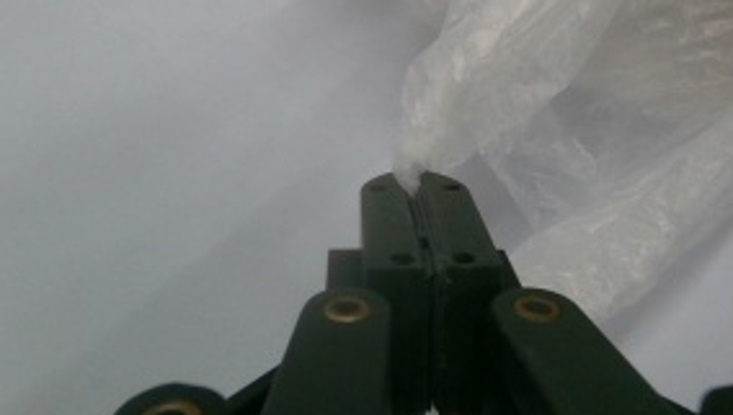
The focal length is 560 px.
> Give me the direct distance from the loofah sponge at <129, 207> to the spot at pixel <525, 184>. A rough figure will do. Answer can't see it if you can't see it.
can't see it
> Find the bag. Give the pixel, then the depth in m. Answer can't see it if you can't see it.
<481, 68>, 0.11 m
